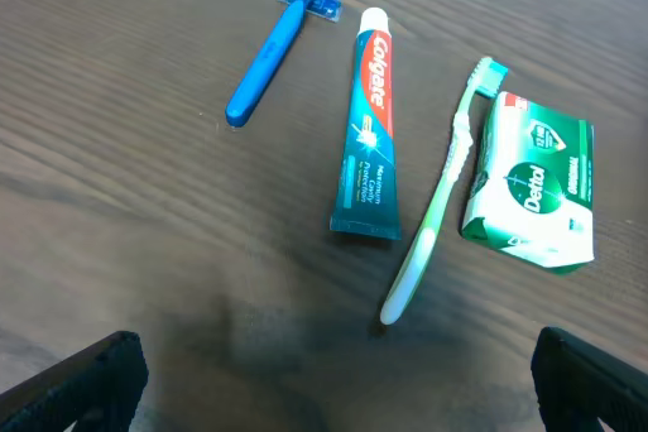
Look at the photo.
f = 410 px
Prompt: Would choosing the toothpaste tube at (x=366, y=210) be an error if the request was for whichever of the toothpaste tube and the green-labelled packet at (x=529, y=209) is further right in the image? Answer in JSON.
Response: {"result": "yes"}

Prompt: If a plate must go to the left of both the green-labelled packet at (x=529, y=209) and the toothpaste tube in the image, which one must it go beside, the green-labelled packet at (x=529, y=209) or the toothpaste tube? Answer in JSON.
Response: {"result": "the toothpaste tube"}

